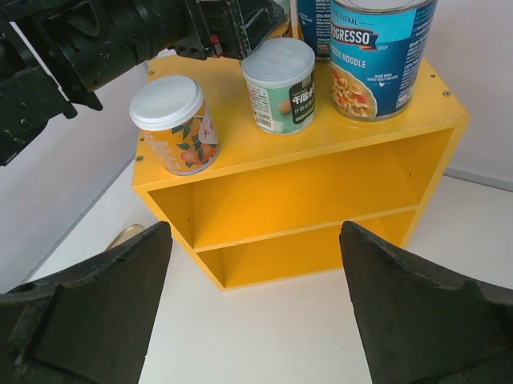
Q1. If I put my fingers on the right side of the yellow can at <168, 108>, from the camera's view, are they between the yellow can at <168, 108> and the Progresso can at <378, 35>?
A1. yes

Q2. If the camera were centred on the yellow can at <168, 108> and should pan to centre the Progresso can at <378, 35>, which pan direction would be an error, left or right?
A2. left

